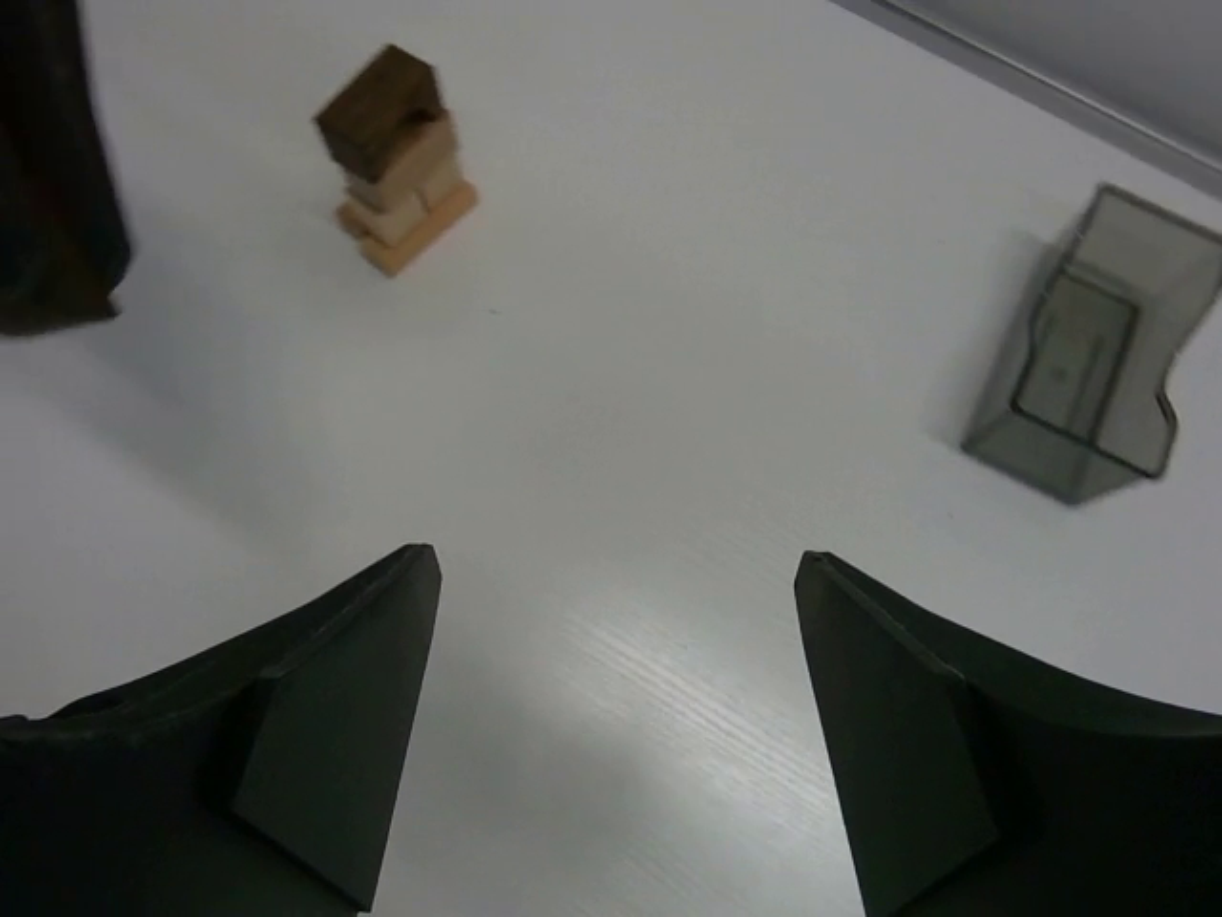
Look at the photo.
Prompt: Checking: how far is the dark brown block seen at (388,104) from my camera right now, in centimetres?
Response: Roughly 36 cm.

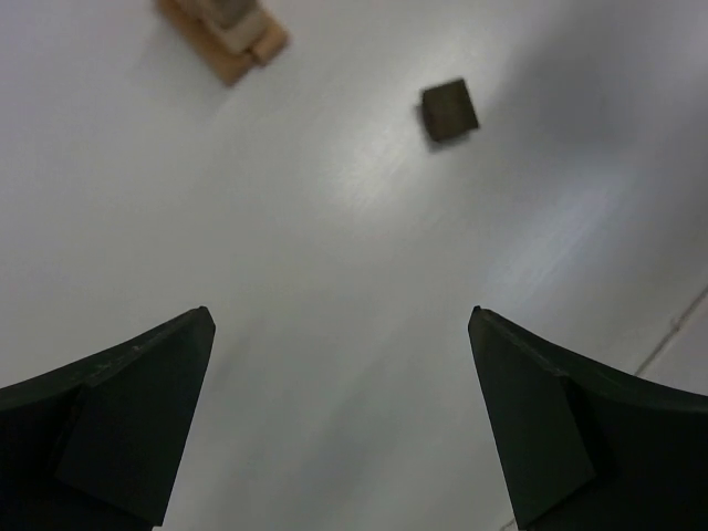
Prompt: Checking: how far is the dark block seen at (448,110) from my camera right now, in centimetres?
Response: Roughly 28 cm.

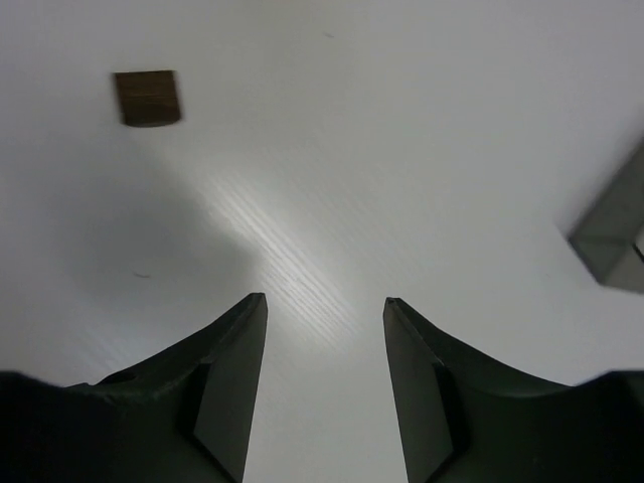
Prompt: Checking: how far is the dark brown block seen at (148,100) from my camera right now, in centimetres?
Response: Roughly 23 cm.

